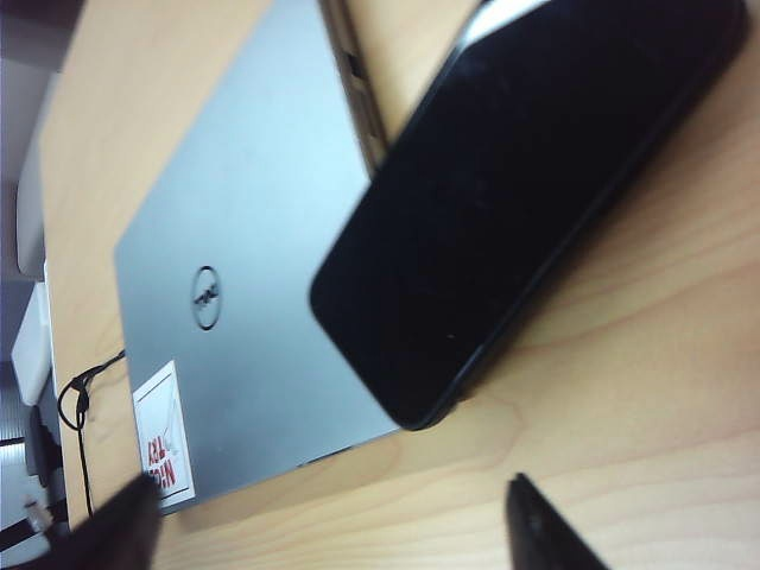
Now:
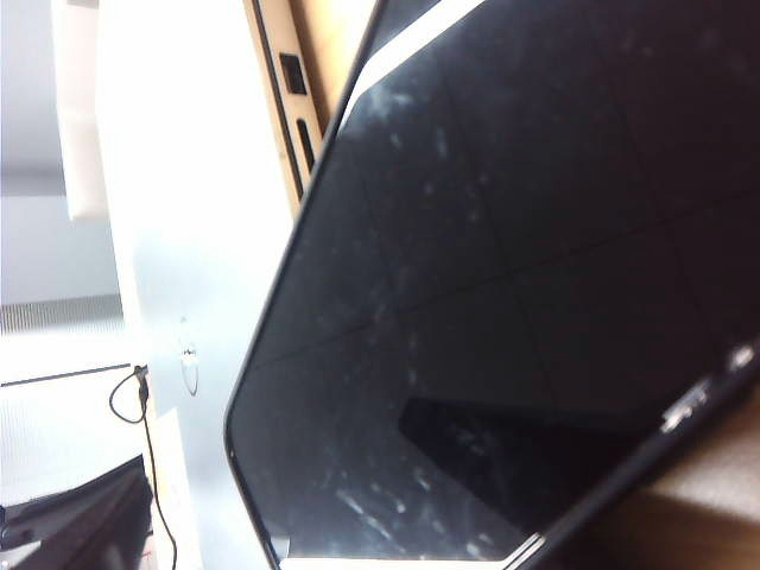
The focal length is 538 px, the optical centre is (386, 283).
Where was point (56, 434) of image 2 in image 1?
out of view
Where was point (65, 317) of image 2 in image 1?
out of view
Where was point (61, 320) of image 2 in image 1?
out of view
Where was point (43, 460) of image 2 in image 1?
out of view
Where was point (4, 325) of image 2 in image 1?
out of view
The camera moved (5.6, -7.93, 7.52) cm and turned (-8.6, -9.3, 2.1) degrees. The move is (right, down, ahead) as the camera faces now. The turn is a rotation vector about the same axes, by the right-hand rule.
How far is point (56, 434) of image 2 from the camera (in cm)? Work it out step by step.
In image 1: out of view, so can't triangulate
Depth ≈ 178.5 cm
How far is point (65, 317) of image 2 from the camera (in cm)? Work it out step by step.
In image 1: out of view, so can't triangulate
Depth ≈ 190.8 cm
